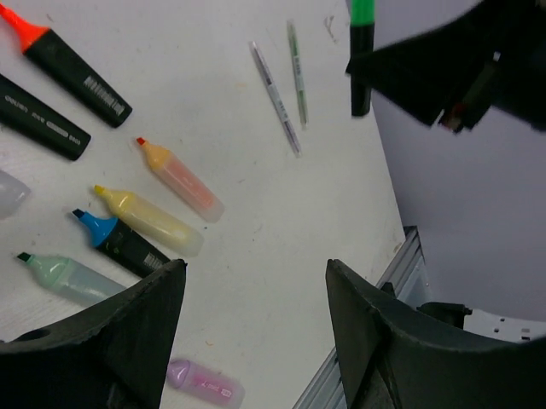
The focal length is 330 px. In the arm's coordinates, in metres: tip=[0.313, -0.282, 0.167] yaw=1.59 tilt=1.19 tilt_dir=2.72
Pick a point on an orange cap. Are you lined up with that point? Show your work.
Orange cap: at (29, 33)
Spot straight below the gripper: (120, 260)
Offset right in the picture ≈ -0.071 m
Offset up in the picture ≈ 0.147 m
Picture right, in the arm's axes = (cos(yaw), sin(yaw)) = (cos(1.59), sin(1.59)) = (-0.019, 1.000)
Picture up, in the arm's axes = (-sin(yaw), cos(yaw)) = (-1.000, -0.019)
Move = offset right × picture right + offset up × picture up = -0.071 × (-0.019, 1.000) + 0.147 × (-1.000, -0.019) = (-0.146, -0.074) m
Goal = tip + move = (0.313, -0.282) + (-0.146, -0.074) = (0.167, -0.356) m
Distance to move = √((-0.146)² + (-0.074)²) = 0.164 m
Lined up (within 0.02 m)? 0.164 ≥ 0.02, so no
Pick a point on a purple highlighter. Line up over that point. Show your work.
Purple highlighter: at (188, 377)
Spot straight below the gripper: (120, 260)
Offset right in the picture ≈ 0.066 m
Offset up in the picture ≈ -0.099 m
Picture right, in the arm's axes = (cos(yaw), sin(yaw)) = (cos(1.59), sin(1.59)) = (-0.019, 1.000)
Picture up, in the arm's axes = (-sin(yaw), cos(yaw)) = (-1.000, -0.019)
Move = offset right × picture right + offset up × picture up = 0.066 × (-0.019, 1.000) + (-0.099) × (-1.000, -0.019) = (0.098, 0.068) m
Goal = tip + move = (0.313, -0.282) + (0.098, 0.068) = (0.411, -0.214) m
Distance to move = √(0.098² + 0.068²) = 0.119 m
Lined up before the move (within 0.02 m)? 0.119 ≥ 0.02, so no
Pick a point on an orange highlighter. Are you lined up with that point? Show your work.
Orange highlighter: at (165, 165)
Spot straight below the gripper: (120, 260)
Offset right in the picture ≈ 0.034 m
Offset up in the picture ≈ 0.080 m
Picture right, in the arm's axes = (cos(yaw), sin(yaw)) = (cos(1.59), sin(1.59)) = (-0.019, 1.000)
Picture up, in the arm's axes = (-sin(yaw), cos(yaw)) = (-1.000, -0.019)
Move = offset right × picture right + offset up × picture up = 0.034 × (-0.019, 1.000) + 0.080 × (-1.000, -0.019) = (-0.081, 0.032) m
Goal = tip + move = (0.313, -0.282) + (-0.081, 0.032) = (0.232, -0.250) m
Distance to move = √((-0.081)² + 0.032²) = 0.087 m
Lined up (within 0.02 m)? 0.087 ≥ 0.02, so no
